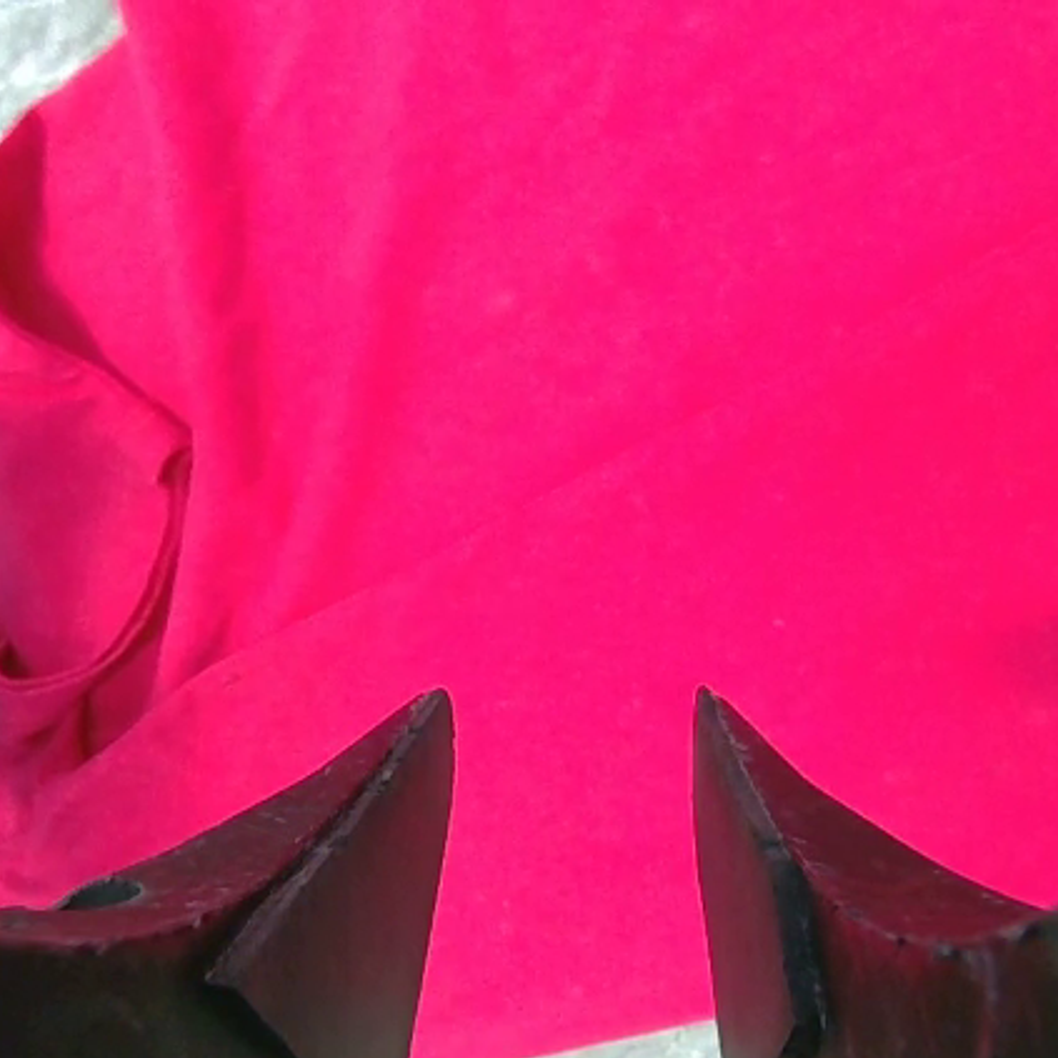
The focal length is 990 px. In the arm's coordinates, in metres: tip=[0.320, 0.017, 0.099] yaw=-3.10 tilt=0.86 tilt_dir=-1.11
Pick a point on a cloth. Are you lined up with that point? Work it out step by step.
Cloth: pixel (891, 373)
Going straight down, the gripper lands at: (746, 636)
Gap right in the image: about 0.030 m
Gap up in the image: about 0.058 m
Image right, in the arm's axes = (cos(yaw), sin(yaw)) = (cos(-3.10), sin(-3.10)) = (-0.999, -0.042)
Image up, in the arm's axes = (-sin(yaw), cos(yaw)) = (0.042, -0.999)
Move = gap right * image right + gap up * image up = 0.030 * (-0.999, -0.042) + 0.058 * (0.042, -0.999) = (-0.028, -0.059) m
New position = tip + move = (0.320, 0.017) + (-0.028, -0.059) = (0.292, -0.042) m
Distance to move = sqrt((-0.028)^2 + (-0.059)^2) = 0.065 m
Lined up (within 0.02 m)? 0.065 >= 0.02, so no
